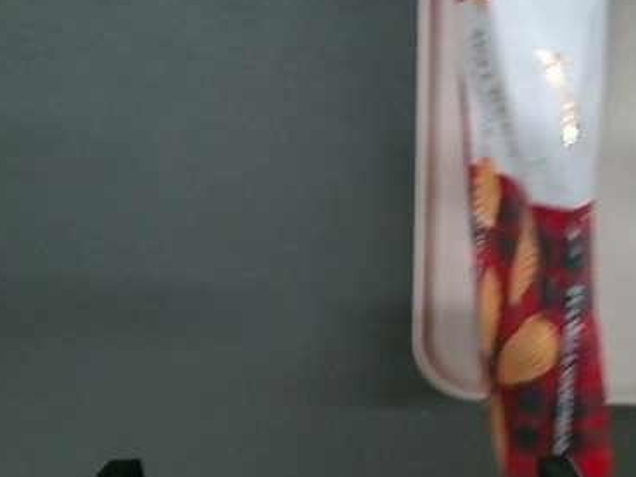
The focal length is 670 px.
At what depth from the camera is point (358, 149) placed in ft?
1.088

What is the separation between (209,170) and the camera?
0.347 m

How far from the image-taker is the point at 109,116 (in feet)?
1.140

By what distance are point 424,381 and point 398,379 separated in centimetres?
1.4

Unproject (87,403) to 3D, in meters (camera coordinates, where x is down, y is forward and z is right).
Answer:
(0.095, 0.396, -0.131)

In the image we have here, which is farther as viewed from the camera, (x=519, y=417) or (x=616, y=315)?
(x=616, y=315)

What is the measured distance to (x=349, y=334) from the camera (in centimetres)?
35.9

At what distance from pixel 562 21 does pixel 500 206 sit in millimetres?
69

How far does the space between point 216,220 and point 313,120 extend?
0.073 metres

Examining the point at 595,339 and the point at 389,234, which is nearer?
the point at 595,339

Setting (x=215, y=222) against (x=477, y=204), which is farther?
(x=215, y=222)

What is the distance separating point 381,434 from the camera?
14.66 inches

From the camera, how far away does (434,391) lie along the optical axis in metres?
0.360

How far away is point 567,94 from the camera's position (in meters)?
0.204

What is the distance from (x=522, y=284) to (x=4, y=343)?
0.976 feet

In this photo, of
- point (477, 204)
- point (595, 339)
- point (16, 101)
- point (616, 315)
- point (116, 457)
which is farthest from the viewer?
point (116, 457)

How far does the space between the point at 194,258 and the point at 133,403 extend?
97 mm

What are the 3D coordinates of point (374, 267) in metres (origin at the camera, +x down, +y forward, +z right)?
(0.015, 0.346, 0.030)

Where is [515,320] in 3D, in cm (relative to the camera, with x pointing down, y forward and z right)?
(3.0, 24.0, 7.3)

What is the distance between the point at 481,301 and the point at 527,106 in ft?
0.288

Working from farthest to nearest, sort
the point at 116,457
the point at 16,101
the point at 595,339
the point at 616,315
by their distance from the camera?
the point at 116,457, the point at 16,101, the point at 616,315, the point at 595,339

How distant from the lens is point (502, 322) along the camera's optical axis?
24.7 centimetres

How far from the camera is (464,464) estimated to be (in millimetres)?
370
